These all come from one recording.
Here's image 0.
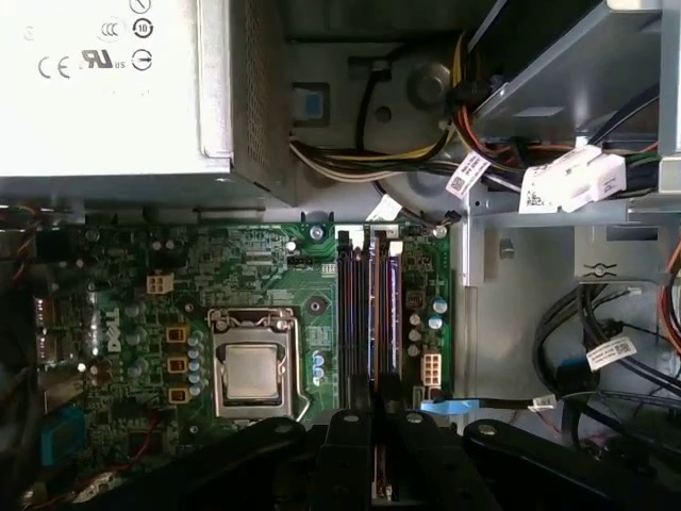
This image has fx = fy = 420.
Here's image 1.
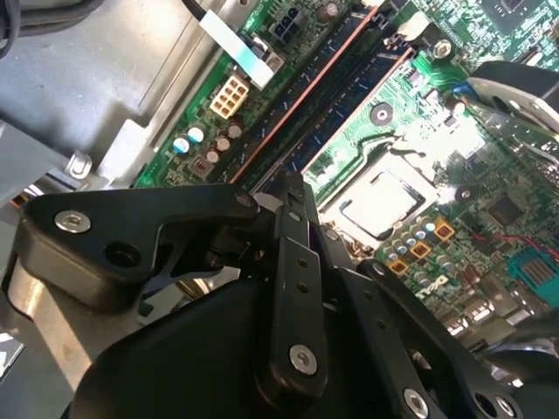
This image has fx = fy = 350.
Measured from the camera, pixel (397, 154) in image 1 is 18.7 centimeters away.
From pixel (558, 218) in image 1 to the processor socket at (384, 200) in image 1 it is 11.7 centimeters.
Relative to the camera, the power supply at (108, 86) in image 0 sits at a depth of 10.2 centimeters.
